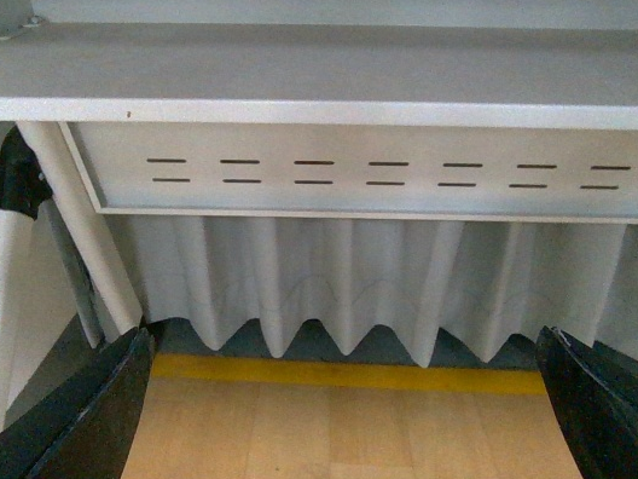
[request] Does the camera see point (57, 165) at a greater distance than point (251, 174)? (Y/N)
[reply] N
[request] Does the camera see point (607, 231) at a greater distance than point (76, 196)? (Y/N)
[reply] Y
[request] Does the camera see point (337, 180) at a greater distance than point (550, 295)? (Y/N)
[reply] N
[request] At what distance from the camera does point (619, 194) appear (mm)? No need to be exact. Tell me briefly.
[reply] 646mm from the camera.
